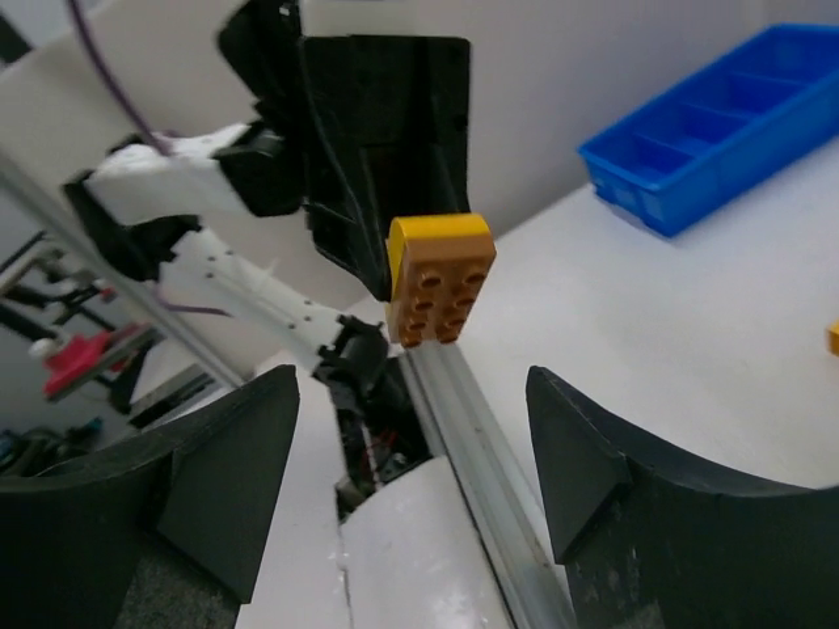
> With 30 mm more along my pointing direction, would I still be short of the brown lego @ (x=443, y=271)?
Yes
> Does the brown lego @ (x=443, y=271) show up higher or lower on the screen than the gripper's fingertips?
Higher
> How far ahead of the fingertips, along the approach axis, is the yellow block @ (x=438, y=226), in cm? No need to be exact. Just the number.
6
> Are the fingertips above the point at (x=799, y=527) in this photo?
Yes
